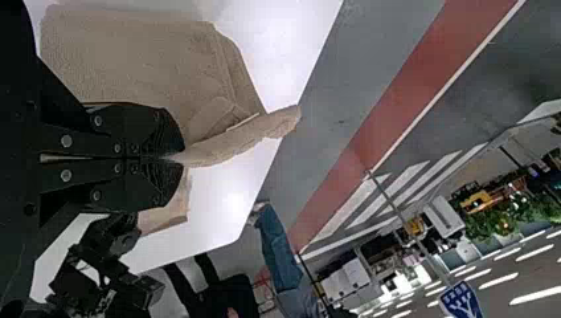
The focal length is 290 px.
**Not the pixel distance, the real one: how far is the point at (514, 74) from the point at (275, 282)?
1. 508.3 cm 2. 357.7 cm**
2

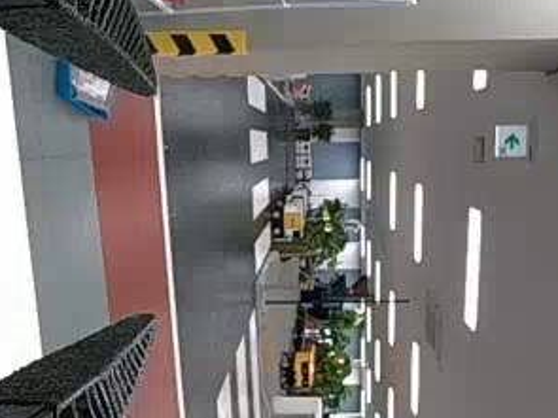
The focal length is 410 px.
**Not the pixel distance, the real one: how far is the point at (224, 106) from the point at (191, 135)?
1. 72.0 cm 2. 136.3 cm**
2

